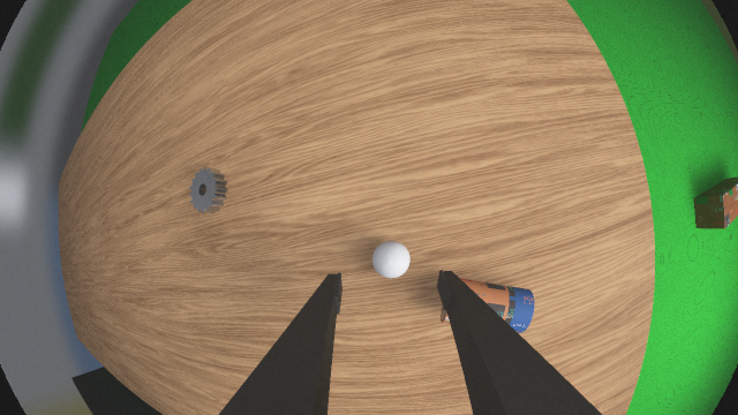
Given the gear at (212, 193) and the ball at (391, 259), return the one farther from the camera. the gear
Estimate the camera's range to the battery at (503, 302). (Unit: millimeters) about 137mm
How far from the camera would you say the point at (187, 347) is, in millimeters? about 237mm
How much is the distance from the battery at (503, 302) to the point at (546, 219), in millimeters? about 76mm
